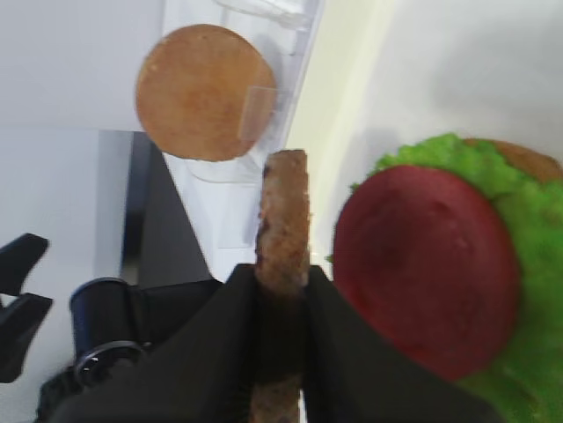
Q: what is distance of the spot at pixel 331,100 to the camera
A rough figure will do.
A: Its depth is about 25 centimetres.
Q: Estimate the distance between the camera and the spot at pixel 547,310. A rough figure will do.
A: The spot at pixel 547,310 sits about 12 centimetres away.
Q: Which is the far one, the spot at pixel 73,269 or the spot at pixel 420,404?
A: The spot at pixel 73,269 is more distant.
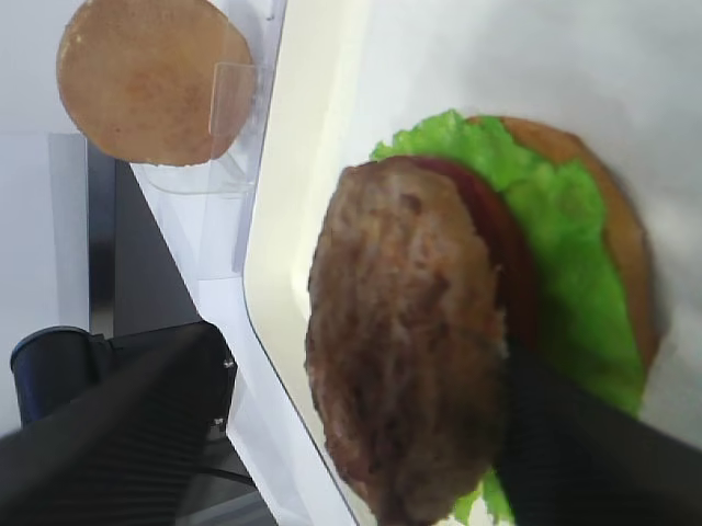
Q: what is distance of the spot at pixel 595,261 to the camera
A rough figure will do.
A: Its depth is about 12 centimetres.
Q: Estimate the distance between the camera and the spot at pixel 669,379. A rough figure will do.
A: The spot at pixel 669,379 sits about 13 centimetres away.
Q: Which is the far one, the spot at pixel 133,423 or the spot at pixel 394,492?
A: The spot at pixel 394,492 is more distant.
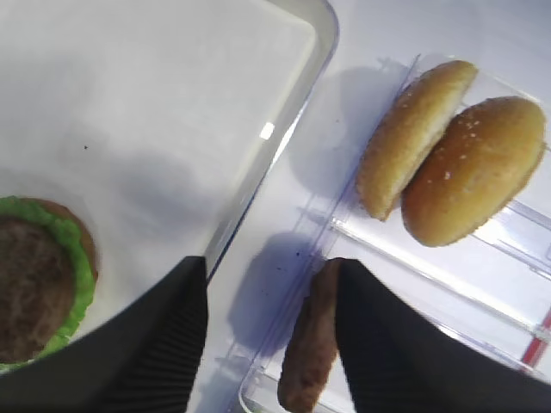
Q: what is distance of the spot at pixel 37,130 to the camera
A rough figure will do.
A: Its depth is about 31 centimetres.
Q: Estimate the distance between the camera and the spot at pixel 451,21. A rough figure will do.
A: The spot at pixel 451,21 sits about 29 centimetres away.
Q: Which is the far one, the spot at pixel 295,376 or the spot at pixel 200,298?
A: The spot at pixel 295,376 is more distant.
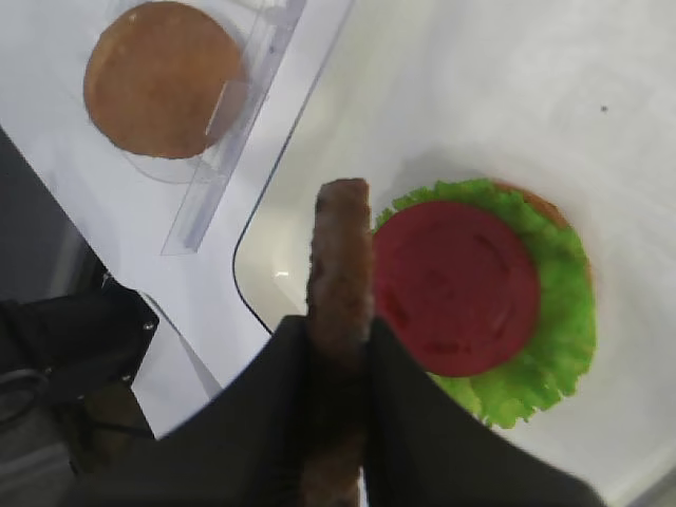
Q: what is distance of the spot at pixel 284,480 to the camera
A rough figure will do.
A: Its depth is about 7 centimetres.
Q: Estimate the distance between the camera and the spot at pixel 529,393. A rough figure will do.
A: The spot at pixel 529,393 sits about 23 centimetres away.
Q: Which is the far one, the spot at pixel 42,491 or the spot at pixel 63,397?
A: The spot at pixel 42,491 is more distant.
